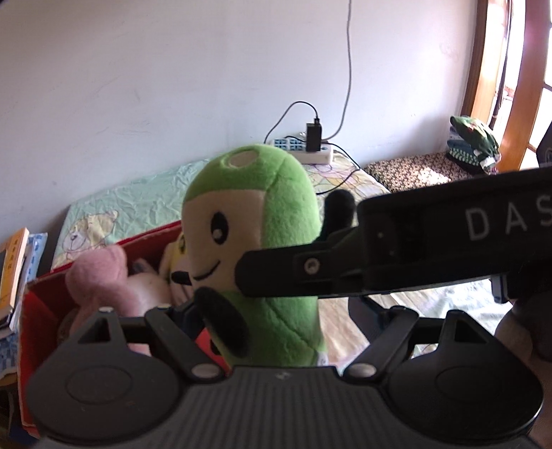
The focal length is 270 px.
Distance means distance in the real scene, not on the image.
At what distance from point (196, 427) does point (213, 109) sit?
702 mm

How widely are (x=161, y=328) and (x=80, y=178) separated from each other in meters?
0.700

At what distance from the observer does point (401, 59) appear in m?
0.757

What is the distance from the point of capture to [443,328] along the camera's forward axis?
0.075 meters

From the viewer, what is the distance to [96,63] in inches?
16.53

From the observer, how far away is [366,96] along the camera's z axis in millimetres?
805

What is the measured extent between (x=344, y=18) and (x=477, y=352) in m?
0.860

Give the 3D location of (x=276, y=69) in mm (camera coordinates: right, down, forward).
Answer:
(-2, -423, 635)

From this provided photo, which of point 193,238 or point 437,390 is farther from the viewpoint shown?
point 193,238

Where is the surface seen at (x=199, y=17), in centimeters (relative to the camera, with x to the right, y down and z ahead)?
(-18.5, -48.9, 46.5)

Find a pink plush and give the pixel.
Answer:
(99, 277)

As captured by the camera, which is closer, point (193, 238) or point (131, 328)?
point (131, 328)

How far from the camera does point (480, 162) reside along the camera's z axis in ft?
2.819

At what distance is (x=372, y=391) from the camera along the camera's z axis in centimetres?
5.0

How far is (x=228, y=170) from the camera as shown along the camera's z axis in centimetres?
11.3

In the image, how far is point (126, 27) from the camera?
40.3 centimetres

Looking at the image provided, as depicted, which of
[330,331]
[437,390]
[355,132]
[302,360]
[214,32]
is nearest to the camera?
[437,390]

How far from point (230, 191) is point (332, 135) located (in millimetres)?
822
